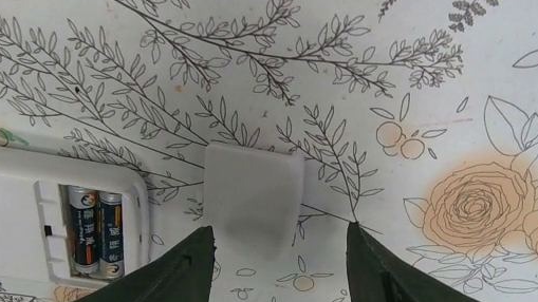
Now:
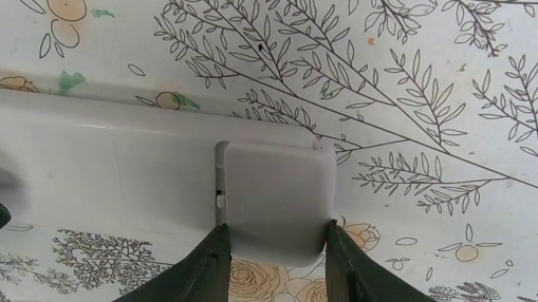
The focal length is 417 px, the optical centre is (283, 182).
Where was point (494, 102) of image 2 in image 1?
[299, 146]
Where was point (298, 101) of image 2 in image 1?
[121, 141]
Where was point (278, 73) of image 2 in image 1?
[98, 114]
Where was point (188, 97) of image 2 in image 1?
[15, 134]
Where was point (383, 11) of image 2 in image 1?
[184, 61]
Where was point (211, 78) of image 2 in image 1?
[35, 117]
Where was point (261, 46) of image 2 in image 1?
[78, 89]
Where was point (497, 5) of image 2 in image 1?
[284, 61]
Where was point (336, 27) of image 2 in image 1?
[144, 75]
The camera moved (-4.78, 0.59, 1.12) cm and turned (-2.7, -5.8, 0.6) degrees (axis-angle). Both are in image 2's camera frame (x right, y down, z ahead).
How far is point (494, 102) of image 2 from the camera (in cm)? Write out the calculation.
Match in image 1: (299, 146)
Lens distortion: small
Without the rotation = (299, 146) rotated by (2.7, 5.8, -0.6) degrees = (341, 125)
Disparity in x = 341 - 494 = -153 px
Pixels from centre = 341 - 283 = 58 px
Depth = (focal length * move right - pixels from centre * move ahead) / disparity = (417 * (-4.78) - 58 * 1.12) / (-153) = (-1993.26 - 64.96) / (-153) = -2058.22 / (-153) = 13.5 cm
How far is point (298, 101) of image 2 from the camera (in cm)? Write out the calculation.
Match in image 1: (121, 141)
Lens distortion: small
Without the rotation = (121, 141) rotated by (2.7, 5.8, -0.6) degrees = (167, 124)
Disparity in x = 167 - 298 = -131 px
Pixels from centre = 167 - 283 = -116 px
Depth = (focal length * move right - pixels from centre * move ahead) / disparity = (417 * (-4.78) - (-116) * 1.12) / (-131) = (-1993.26 - (-129.92)) / (-131) = -1863.34 / (-131) = 14.2 cm
